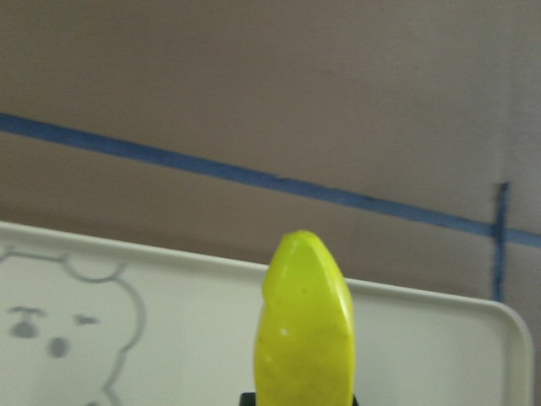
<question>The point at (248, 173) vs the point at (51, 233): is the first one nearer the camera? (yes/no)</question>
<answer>no</answer>
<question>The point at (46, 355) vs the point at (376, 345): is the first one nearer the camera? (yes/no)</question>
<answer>yes</answer>
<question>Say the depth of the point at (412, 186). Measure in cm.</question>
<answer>26.5</answer>
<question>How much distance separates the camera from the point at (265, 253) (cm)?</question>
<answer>23.5</answer>
